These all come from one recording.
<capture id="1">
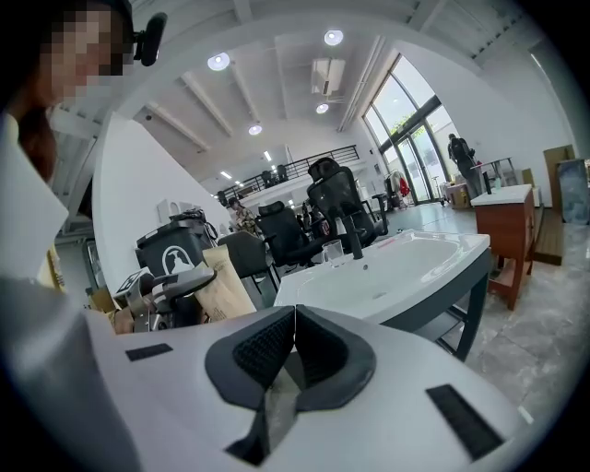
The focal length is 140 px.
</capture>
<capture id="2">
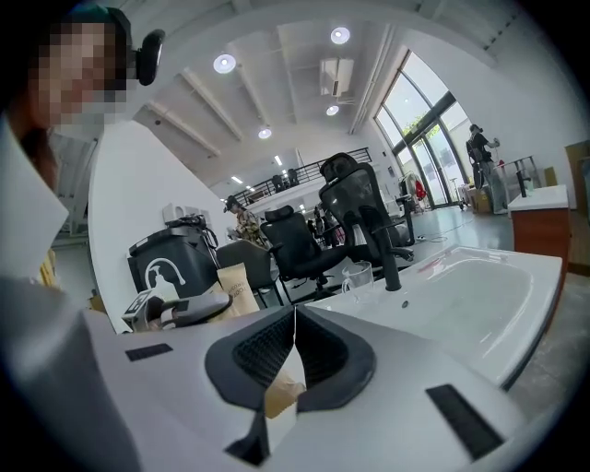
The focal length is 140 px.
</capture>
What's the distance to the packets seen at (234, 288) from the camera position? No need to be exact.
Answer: 8 inches
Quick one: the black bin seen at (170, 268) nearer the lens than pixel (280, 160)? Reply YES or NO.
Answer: YES
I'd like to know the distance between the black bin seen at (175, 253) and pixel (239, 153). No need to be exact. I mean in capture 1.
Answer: 248 inches
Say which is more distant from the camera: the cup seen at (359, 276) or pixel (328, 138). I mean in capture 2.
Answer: pixel (328, 138)
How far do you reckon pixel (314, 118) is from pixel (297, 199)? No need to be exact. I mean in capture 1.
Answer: 148 inches
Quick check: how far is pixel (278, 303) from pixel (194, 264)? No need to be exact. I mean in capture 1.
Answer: 33 inches
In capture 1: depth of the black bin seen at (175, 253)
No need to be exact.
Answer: 23 inches
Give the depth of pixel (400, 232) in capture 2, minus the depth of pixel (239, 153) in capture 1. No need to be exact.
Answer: -176 inches
